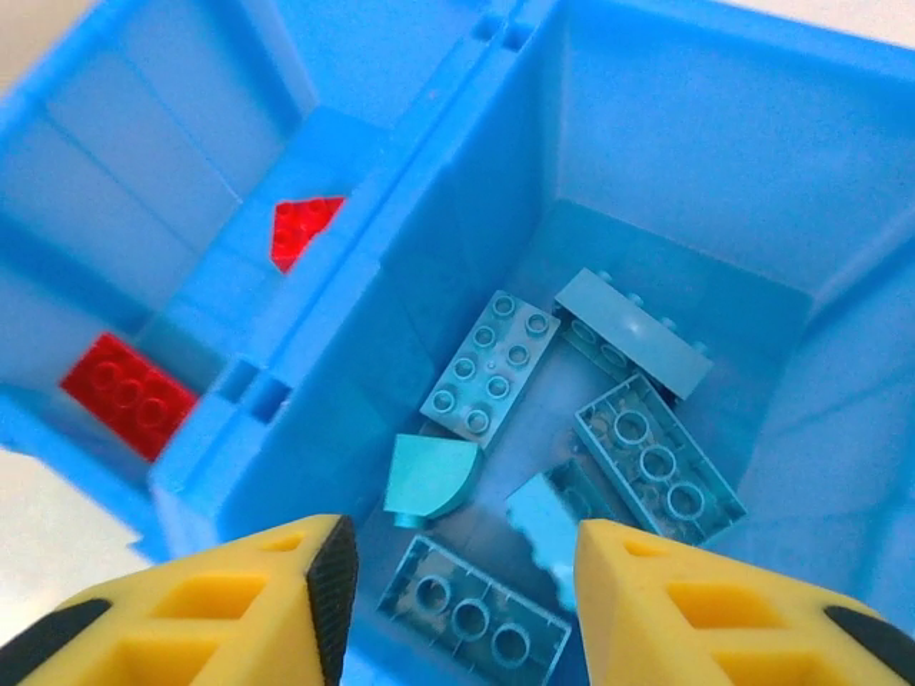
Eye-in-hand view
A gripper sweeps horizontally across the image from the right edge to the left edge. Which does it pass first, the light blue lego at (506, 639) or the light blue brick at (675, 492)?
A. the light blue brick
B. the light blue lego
A. the light blue brick
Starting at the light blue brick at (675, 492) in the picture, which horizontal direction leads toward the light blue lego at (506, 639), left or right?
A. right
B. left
B. left
